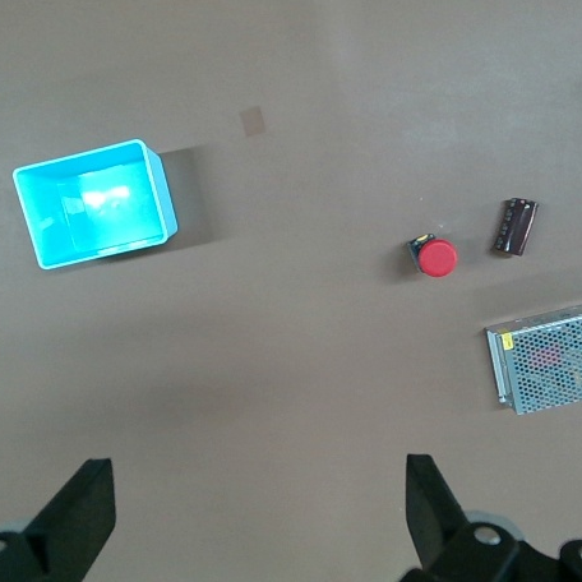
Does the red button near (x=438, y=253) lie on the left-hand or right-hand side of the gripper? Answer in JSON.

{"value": "right"}

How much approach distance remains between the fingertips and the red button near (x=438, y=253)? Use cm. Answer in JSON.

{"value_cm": 34}

